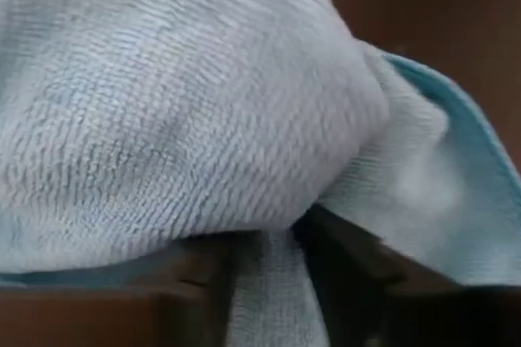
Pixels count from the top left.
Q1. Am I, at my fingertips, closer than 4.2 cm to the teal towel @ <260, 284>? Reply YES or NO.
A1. YES.

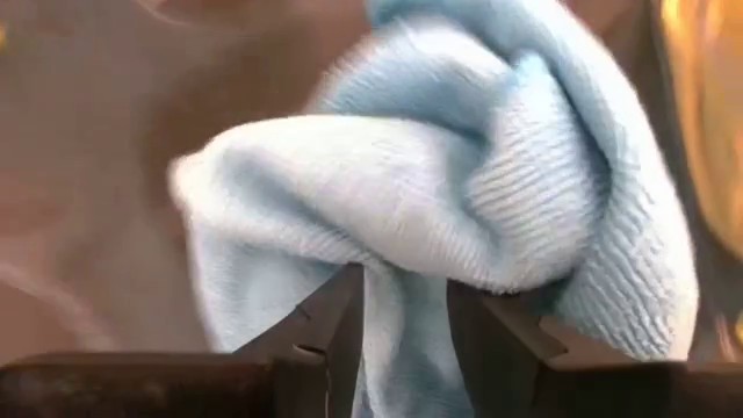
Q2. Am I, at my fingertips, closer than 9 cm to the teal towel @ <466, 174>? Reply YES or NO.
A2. YES.

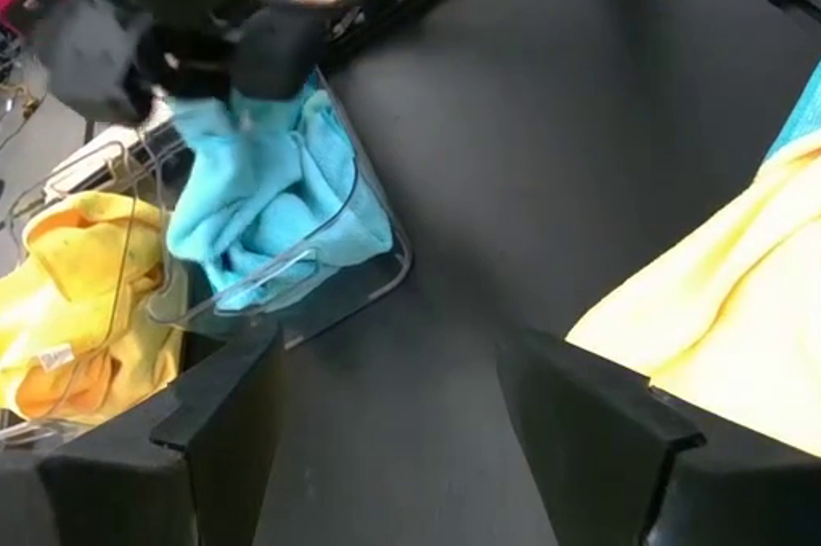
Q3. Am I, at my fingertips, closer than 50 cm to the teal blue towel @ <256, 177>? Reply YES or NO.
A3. YES.

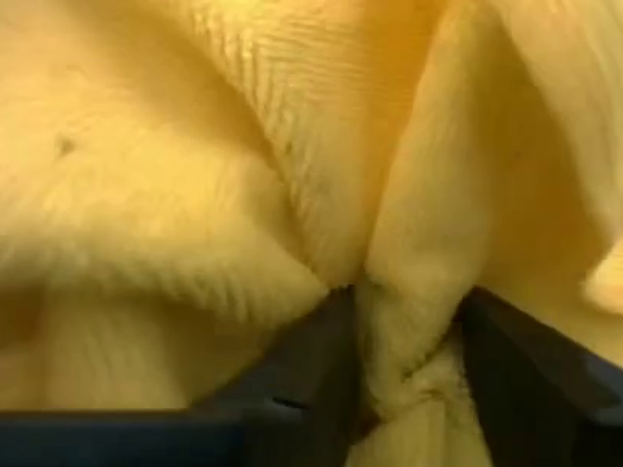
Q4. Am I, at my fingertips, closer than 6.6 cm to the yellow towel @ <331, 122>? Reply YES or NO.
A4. YES.

